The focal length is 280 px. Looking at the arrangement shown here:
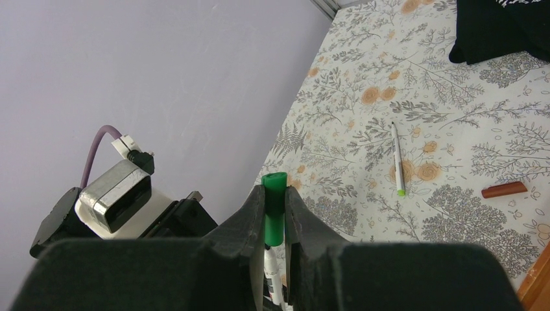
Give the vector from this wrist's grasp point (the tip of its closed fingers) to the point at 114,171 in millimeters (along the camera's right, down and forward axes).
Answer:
(-117, -8, 52)

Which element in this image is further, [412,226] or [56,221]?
[412,226]

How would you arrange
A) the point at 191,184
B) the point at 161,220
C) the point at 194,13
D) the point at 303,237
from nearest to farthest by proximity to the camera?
the point at 303,237 < the point at 161,220 < the point at 194,13 < the point at 191,184

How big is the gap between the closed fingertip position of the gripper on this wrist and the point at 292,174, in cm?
49.5

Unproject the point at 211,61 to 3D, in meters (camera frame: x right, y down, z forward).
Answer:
(-0.157, -0.234, 0.672)

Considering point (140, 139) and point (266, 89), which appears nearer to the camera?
point (140, 139)

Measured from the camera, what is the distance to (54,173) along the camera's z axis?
0.569 m

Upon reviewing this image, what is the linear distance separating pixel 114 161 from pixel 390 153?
1.870 ft

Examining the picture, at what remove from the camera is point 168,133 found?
0.663 m

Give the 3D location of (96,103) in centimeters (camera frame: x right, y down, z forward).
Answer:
(-37.5, -11.4, 57.7)

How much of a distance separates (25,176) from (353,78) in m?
0.695

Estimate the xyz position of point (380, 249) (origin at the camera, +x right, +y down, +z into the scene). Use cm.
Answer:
(1.3, 1.1, 3.4)

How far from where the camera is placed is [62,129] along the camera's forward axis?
1.831 ft

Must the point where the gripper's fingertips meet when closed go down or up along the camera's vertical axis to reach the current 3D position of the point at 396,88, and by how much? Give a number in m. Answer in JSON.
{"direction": "up", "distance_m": 0.145}

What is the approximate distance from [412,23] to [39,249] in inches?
25.54

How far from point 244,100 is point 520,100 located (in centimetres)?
55.6

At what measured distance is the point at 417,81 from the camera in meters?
0.482

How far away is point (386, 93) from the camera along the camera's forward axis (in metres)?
0.522

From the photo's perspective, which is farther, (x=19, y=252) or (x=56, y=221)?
(x=19, y=252)

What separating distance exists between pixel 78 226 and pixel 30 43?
18.23 inches

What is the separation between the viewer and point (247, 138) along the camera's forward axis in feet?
2.513

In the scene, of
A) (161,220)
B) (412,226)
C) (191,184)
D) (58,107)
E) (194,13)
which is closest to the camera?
(161,220)

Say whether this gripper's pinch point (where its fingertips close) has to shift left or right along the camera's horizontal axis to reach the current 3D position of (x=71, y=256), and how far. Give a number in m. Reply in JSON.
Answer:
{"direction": "left", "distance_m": 0.024}

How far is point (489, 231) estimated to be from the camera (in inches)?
12.92

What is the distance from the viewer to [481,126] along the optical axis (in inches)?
14.82

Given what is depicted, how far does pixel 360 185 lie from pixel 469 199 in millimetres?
170

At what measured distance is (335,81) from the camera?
0.649 meters
